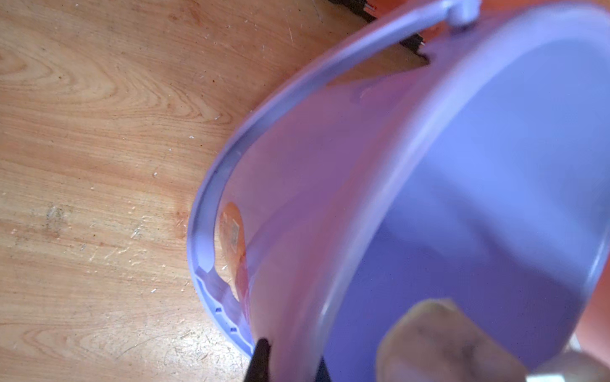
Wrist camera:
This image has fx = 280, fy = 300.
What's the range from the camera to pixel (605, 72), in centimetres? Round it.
10 cm.
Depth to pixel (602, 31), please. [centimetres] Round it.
9 cm.
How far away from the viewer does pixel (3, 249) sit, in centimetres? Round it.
21 cm.
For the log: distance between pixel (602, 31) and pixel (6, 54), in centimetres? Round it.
35 cm.
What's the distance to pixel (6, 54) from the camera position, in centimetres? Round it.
21 cm.
